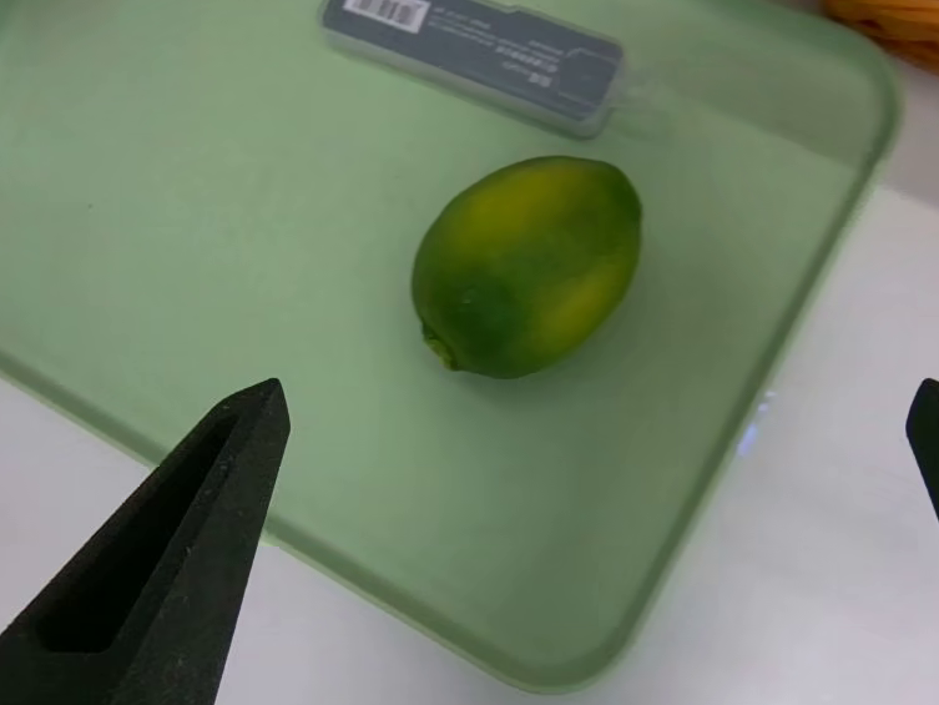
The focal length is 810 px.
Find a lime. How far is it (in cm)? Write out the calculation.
Location: (526, 257)
Edge pixels: (422, 330), (637, 196)
Span in the image = √((637 - 422)² + (330 - 196)²) = 253 px
True span ≈ 8.5 cm
Distance from the camera = focal length × true span / span in the image = 810 × 8.5 / 253 = 27.2 cm
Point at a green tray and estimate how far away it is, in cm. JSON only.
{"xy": [172, 182], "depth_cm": 34.7}
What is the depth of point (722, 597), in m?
0.29
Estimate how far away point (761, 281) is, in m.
0.30
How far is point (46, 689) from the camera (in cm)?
6.7
